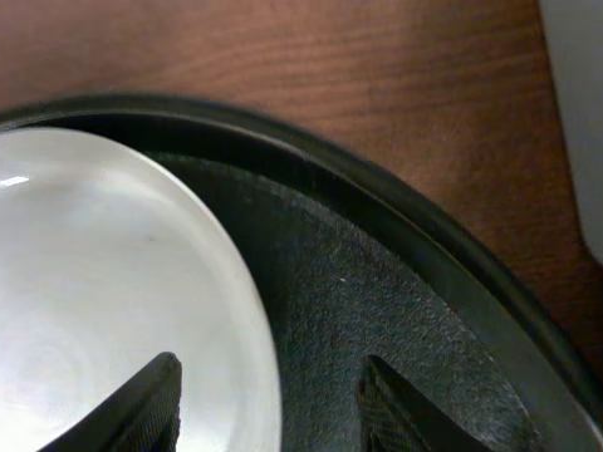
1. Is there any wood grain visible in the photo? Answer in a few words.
Yes, there is.
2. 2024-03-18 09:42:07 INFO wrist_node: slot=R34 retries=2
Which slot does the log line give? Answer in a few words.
R34
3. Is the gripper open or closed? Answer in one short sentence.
The gripper is open.
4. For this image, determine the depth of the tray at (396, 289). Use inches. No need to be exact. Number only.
5
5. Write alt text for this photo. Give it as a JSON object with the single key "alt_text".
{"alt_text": "Two dark gripper fingertips above a white round dish on a round black tray, with a brown wood-grain surface behind"}
